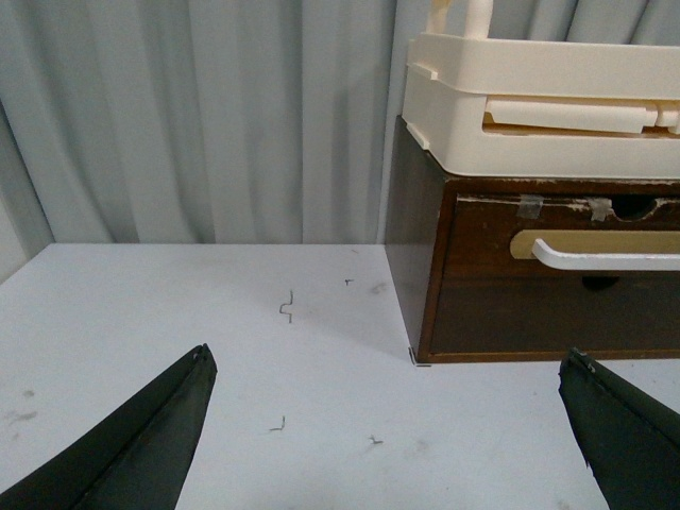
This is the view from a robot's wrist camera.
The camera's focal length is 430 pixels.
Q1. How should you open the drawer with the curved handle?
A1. Grip the handle and pull gently.

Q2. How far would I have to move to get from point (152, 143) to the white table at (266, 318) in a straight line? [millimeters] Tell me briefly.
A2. Approximately 295 mm.

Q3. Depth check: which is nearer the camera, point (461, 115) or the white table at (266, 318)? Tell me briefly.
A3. Point (461, 115), it seems.

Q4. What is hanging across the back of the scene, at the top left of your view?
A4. It is a pale grey curtain hanging in folds.

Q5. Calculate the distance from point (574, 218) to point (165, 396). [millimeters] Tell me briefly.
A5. Estimated: 385 mm.

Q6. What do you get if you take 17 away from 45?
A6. Taking 17 away from 45 leaves 28.

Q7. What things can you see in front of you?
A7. I can see a white tabletop, a dark wooden drawer unit with a cream plastic piece on top, grey curtains and two dark gripper fingers.

